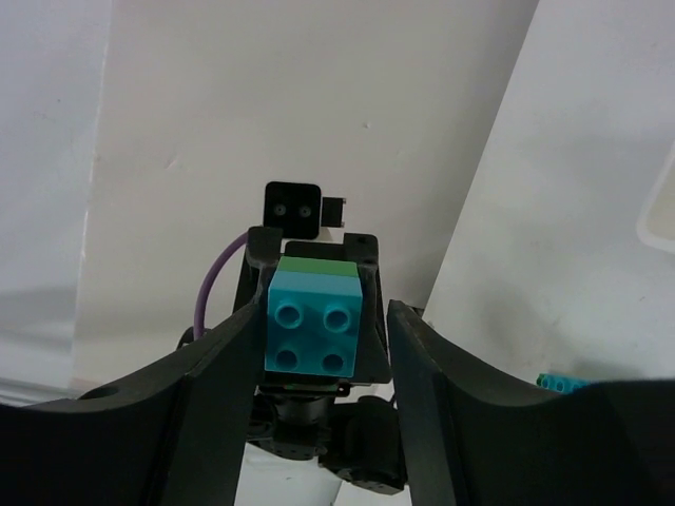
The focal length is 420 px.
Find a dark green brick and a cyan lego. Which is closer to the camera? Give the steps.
Dark green brick: pixel (291, 264), depth: about 16.7 cm
Cyan lego: pixel (314, 306), depth: about 13.9 cm
Comparison: 13.9 < 16.7
Answer: cyan lego
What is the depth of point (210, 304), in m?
0.708
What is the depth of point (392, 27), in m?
0.598
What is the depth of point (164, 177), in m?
0.630
